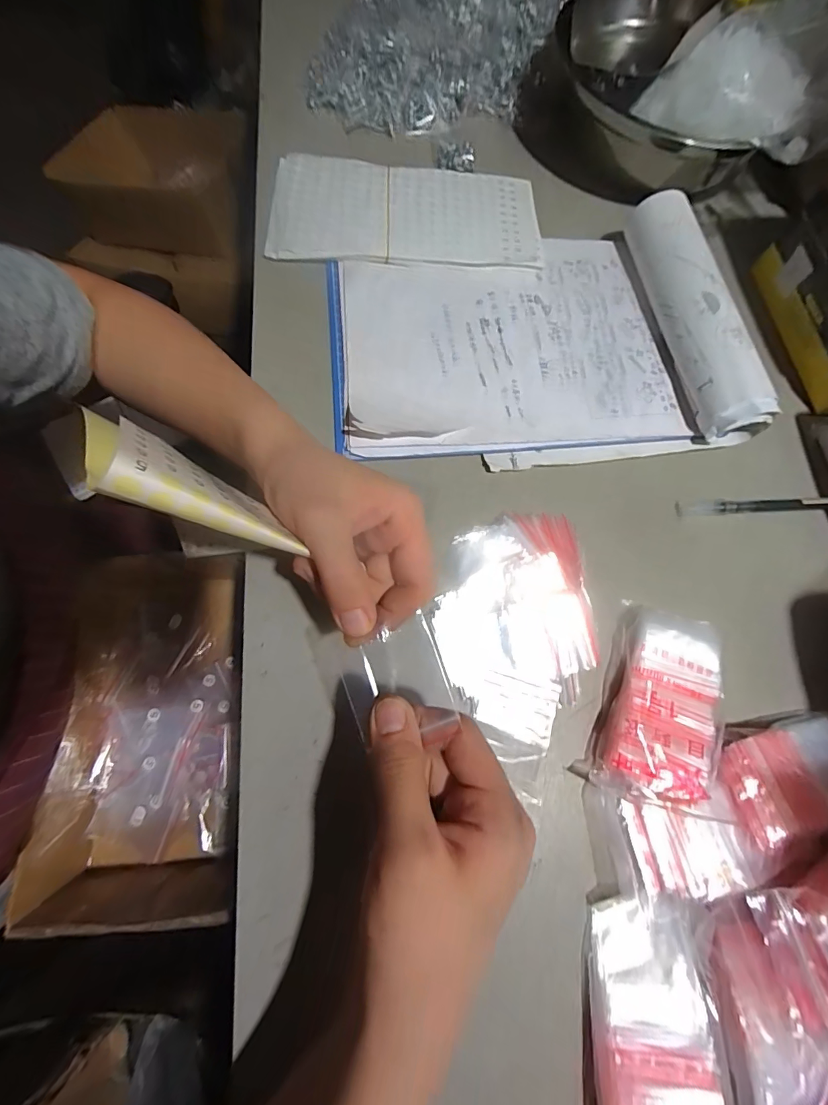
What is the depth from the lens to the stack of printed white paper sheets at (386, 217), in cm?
39.0
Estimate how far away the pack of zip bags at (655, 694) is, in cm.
26.6
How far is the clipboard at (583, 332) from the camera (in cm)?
34.3
